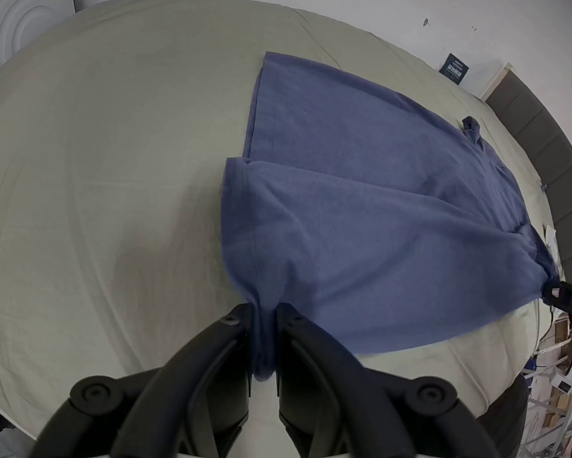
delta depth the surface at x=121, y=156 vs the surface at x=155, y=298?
Approximately 24 millimetres
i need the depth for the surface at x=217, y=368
Approximately 63 millimetres
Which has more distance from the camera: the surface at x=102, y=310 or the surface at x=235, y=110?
The surface at x=235, y=110
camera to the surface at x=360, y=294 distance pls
Approximately 156 millimetres
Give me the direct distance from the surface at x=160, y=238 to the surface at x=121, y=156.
Approximately 86 millimetres
